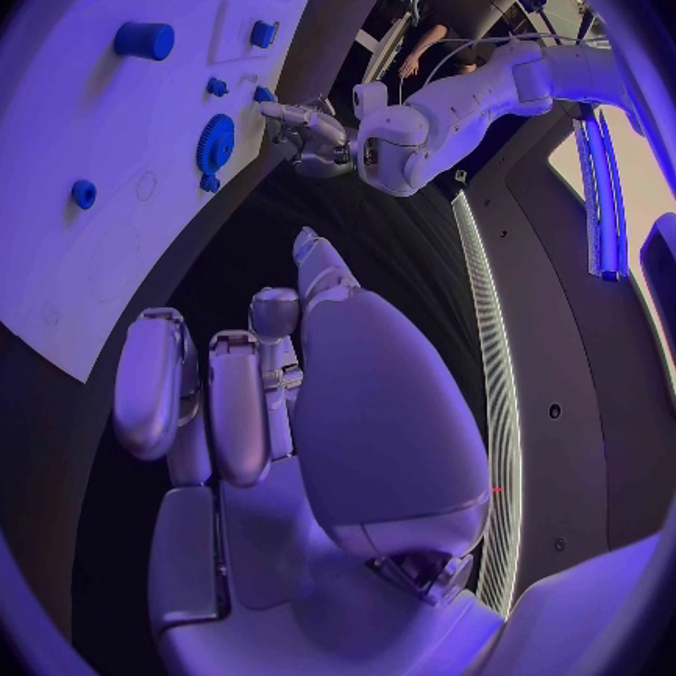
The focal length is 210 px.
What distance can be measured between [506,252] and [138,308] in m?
2.45

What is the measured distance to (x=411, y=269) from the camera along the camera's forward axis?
1.20 meters

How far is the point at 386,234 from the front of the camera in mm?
1143

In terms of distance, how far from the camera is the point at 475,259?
1945 millimetres

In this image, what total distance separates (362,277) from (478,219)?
2188 mm

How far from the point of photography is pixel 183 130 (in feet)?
0.41

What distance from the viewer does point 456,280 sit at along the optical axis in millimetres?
1645

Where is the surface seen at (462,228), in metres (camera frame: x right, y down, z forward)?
(1.597, -1.090, 2.279)

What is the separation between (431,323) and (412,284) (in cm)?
21.4

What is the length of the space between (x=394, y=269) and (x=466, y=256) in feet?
5.25

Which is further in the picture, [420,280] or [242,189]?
[420,280]

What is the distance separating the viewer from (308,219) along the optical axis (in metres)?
0.81

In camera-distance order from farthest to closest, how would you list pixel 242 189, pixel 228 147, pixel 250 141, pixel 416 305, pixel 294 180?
1. pixel 416 305
2. pixel 294 180
3. pixel 242 189
4. pixel 250 141
5. pixel 228 147

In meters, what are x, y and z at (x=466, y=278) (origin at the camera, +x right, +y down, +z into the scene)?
(1.275, -0.460, 1.850)

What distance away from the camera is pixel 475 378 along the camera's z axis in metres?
1.38

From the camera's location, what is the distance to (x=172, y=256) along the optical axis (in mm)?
223

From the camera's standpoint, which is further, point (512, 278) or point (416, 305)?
point (512, 278)

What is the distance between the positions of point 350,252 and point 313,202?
0.25 m

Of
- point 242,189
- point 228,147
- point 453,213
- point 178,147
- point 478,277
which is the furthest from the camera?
point 453,213

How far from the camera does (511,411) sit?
3.977 ft

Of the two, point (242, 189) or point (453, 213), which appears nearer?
point (242, 189)

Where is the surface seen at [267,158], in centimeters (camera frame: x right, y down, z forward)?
(-15.4, -32.3, 38.9)

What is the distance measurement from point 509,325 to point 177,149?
6.651 ft
